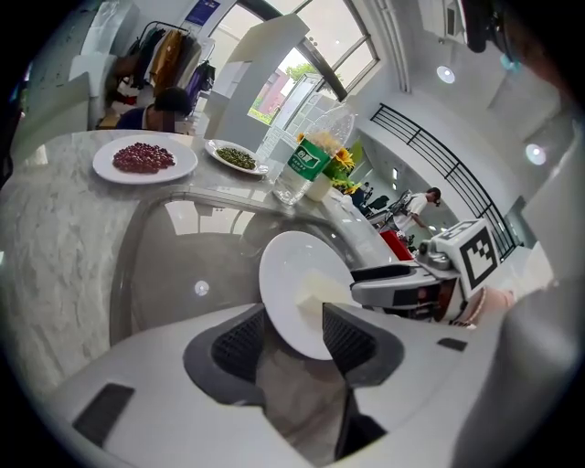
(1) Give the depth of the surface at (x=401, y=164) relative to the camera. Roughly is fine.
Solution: 3.24 metres
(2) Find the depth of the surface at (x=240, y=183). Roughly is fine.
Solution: 0.23 metres
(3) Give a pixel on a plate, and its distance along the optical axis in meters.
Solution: (x=297, y=273), 0.16 metres
